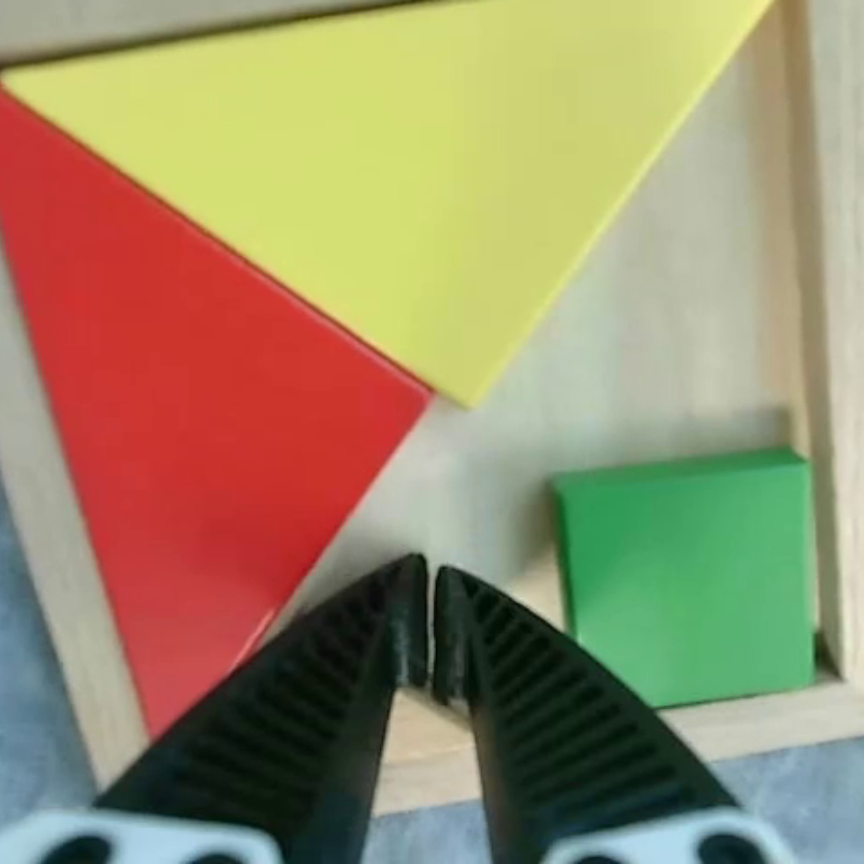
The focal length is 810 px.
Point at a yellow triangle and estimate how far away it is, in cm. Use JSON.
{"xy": [411, 161], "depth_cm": 10.0}
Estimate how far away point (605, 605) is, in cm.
11.4
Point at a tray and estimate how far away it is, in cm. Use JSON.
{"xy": [855, 360], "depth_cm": 11.0}
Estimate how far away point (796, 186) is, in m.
0.109
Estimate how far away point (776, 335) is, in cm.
11.4
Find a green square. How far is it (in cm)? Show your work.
Location: (688, 571)
Edge pixels: (565, 597), (815, 567)
Span in the image = √((815 - 565)² + (597 - 567)²) = 252 px
True span ≈ 3.6 cm
Depth = focal length × true span / span in the image = 810 × 3.6 / 252 = 11.6 cm
